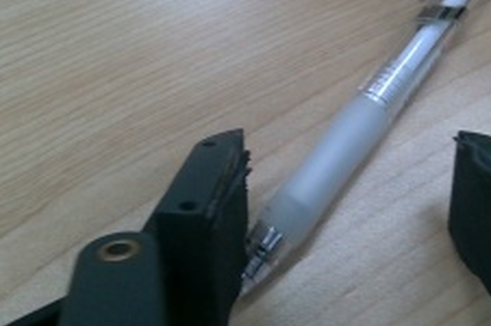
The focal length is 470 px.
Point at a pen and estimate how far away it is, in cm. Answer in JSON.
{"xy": [298, 203], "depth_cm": 10.3}
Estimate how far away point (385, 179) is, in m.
0.114
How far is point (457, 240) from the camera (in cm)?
10.4
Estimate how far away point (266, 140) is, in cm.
12.0
